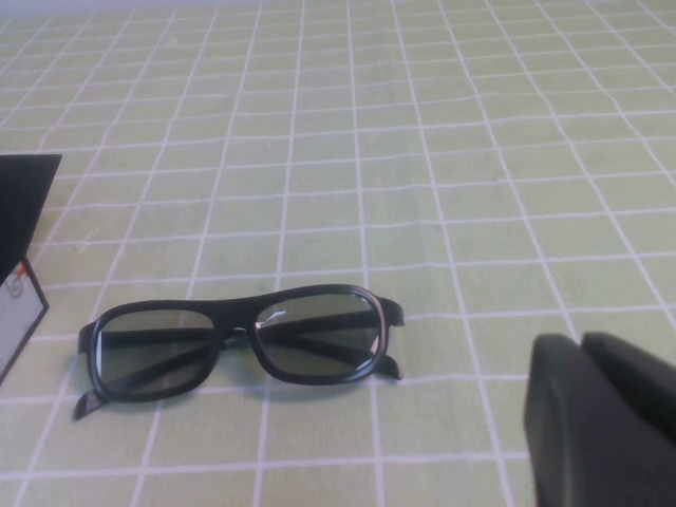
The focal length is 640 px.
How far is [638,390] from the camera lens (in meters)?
0.093

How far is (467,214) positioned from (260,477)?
0.208 metres

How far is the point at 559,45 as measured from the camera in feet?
1.899

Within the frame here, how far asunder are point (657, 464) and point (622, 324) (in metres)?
0.260

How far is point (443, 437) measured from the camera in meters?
0.272

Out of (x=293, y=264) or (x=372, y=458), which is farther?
(x=293, y=264)

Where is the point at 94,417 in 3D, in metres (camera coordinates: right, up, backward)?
(-0.111, -0.069, -0.297)

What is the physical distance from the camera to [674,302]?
1.056 ft

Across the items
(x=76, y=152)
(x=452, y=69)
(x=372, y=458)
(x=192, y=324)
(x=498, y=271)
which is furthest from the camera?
(x=452, y=69)

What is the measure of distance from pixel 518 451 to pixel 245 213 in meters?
0.229

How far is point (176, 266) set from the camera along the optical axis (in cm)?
37.8

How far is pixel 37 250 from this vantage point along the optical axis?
401mm

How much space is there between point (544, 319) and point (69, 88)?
0.481m

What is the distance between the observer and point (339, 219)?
402mm

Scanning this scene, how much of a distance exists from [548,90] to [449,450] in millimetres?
351

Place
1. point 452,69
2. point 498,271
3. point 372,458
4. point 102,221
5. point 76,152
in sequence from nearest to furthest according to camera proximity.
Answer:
point 372,458, point 498,271, point 102,221, point 76,152, point 452,69

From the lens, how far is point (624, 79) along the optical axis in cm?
51.7

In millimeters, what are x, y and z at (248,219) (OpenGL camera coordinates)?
(-56, 31, -410)

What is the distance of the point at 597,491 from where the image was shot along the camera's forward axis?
6.7cm

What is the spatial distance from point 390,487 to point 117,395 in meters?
0.133

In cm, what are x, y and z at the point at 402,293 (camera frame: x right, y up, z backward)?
(3.6, -1.4, -34.4)

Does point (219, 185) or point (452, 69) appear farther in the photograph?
point (452, 69)

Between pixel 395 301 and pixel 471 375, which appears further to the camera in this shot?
pixel 395 301
